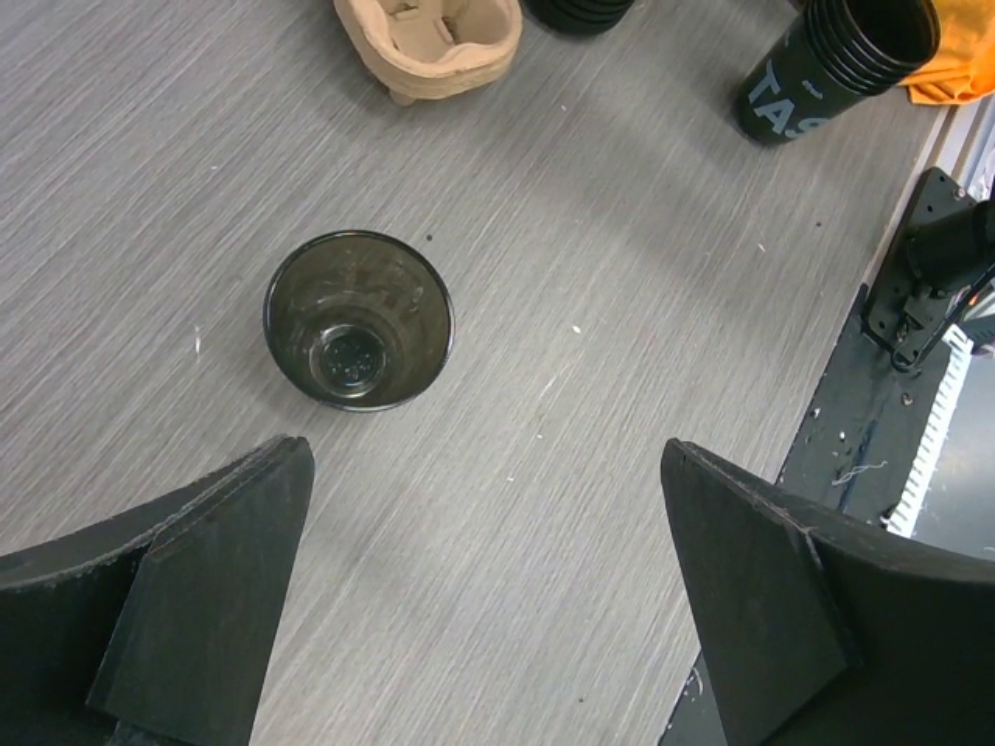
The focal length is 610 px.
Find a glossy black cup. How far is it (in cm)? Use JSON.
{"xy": [358, 314], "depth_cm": 37.3}
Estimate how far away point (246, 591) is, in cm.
11.0
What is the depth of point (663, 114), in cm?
48.9
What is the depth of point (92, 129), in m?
0.355
